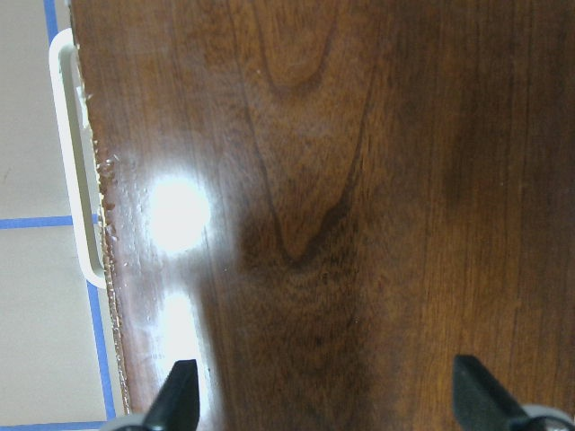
What is the depth gap between the gripper fingertips and the curved cream handle @ (63, 48), along the approach direction only?
A) 2.1 inches
B) 4.4 inches
B
Determine, in the wrist camera frame, whether the TCP must shift up or down to point straight at the curved cream handle @ (63, 48).
A) down
B) up
B
How far laterally do the gripper fingers have to travel to be aligned with the curved cream handle @ (63, 48)?
A) right by 6.0 inches
B) left by 6.0 inches
B
